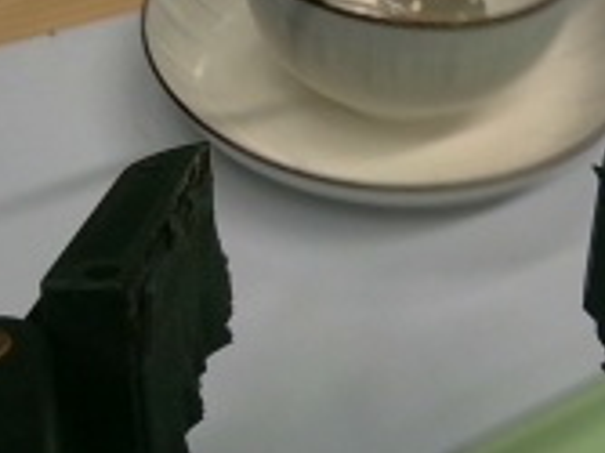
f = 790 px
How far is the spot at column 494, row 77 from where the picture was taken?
Roughly 237 millimetres.
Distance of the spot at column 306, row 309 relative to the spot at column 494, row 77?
Roughly 91 millimetres.
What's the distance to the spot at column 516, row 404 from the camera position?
Roughly 220 millimetres.
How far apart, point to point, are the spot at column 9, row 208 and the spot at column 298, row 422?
Roughly 123 millimetres.
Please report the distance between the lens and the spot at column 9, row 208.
Roughly 265 millimetres.
